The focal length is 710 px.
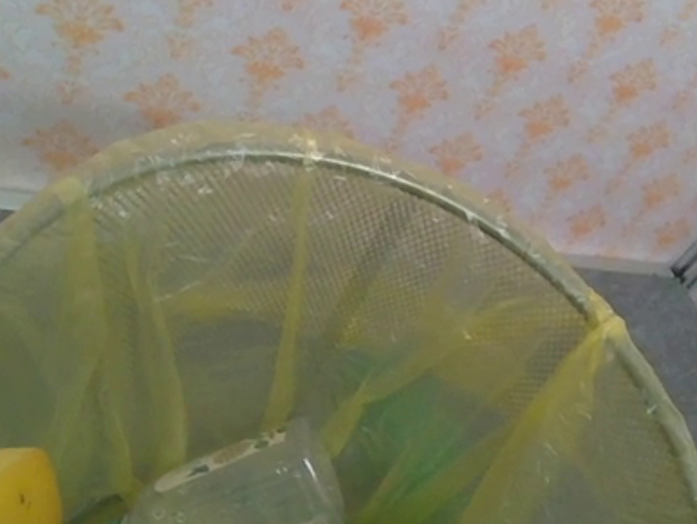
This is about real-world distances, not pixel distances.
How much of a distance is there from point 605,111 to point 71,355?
0.60 meters

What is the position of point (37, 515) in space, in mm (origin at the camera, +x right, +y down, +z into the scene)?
(-40, 33, 95)

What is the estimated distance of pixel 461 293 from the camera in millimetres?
338

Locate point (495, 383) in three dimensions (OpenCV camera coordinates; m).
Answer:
(0.071, 0.058, 0.342)

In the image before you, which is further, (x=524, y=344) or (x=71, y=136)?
(x=71, y=136)

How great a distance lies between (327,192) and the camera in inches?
12.36

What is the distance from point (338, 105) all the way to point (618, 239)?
43.8cm

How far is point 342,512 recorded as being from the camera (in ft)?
1.40

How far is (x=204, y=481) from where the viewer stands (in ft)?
1.37

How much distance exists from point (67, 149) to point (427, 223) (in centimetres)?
39.7

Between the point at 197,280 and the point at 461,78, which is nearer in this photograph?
the point at 197,280

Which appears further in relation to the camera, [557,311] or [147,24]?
[147,24]

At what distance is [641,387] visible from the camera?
0.932 feet

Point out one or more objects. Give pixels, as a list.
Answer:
- green-labelled clear bottle [208, 506]

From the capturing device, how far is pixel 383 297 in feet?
1.18

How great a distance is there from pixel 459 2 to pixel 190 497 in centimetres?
42.2

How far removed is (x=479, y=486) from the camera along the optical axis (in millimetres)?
354

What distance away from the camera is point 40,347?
9.48 inches
